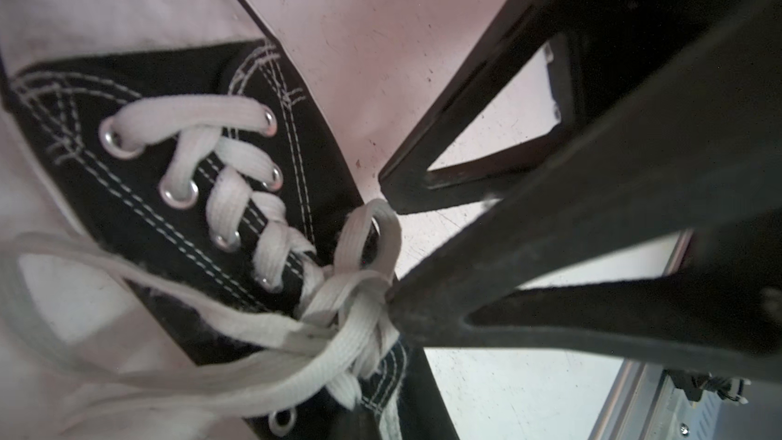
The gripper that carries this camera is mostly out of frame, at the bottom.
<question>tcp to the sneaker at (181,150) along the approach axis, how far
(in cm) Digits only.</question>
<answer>2.3</answer>
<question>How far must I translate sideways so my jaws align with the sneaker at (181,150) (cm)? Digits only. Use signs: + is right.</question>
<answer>-4.5</answer>
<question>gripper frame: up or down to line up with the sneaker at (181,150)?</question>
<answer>up</answer>
